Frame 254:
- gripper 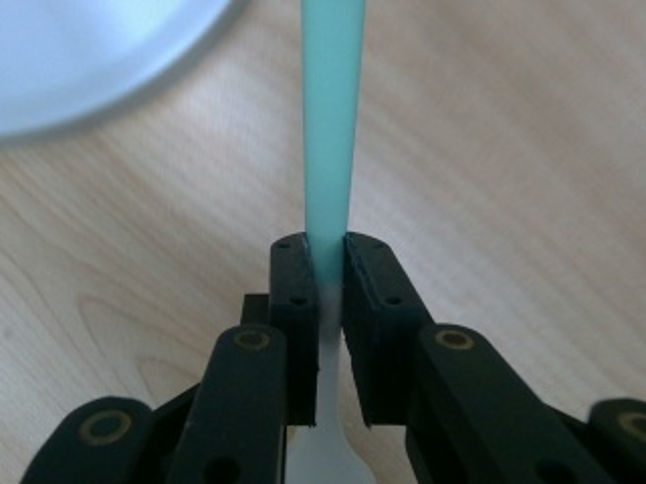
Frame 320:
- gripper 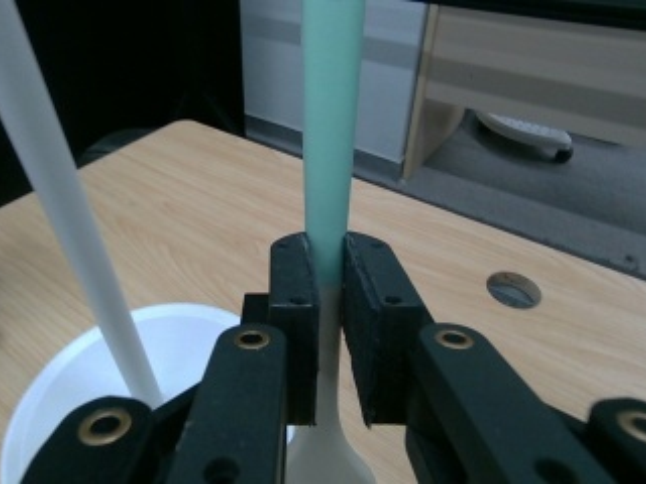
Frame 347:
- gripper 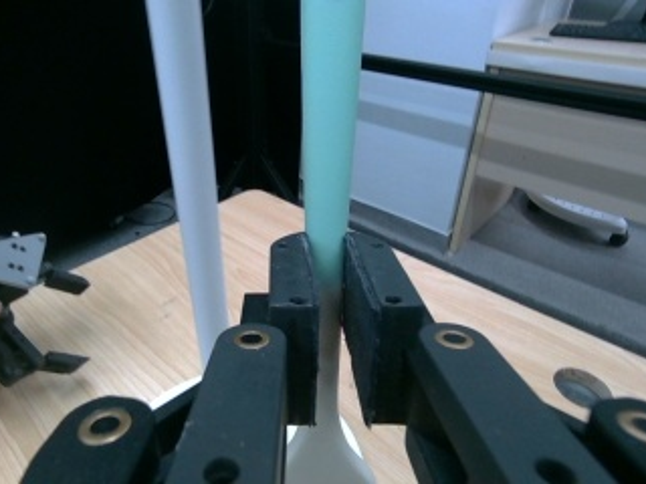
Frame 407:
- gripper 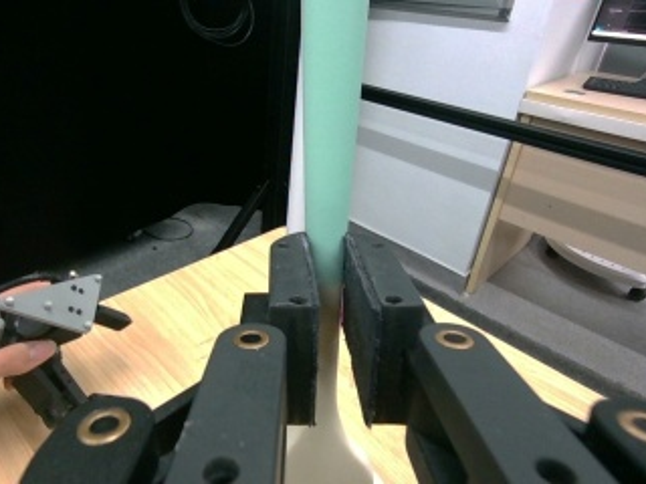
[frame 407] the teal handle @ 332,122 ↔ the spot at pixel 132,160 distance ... 1558 mm
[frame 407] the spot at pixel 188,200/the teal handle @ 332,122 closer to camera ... the teal handle @ 332,122
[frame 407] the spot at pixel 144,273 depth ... 1543 mm
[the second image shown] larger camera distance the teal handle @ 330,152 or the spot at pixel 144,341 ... the spot at pixel 144,341
